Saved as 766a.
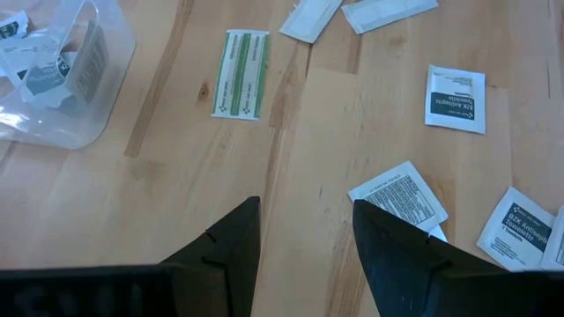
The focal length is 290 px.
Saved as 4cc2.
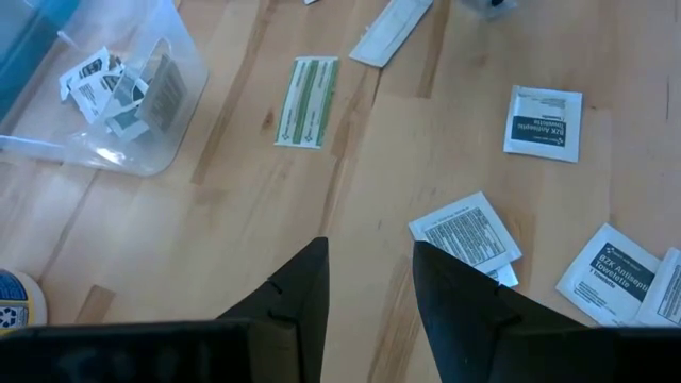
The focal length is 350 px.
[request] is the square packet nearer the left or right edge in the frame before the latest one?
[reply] right
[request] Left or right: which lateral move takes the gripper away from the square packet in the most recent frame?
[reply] left
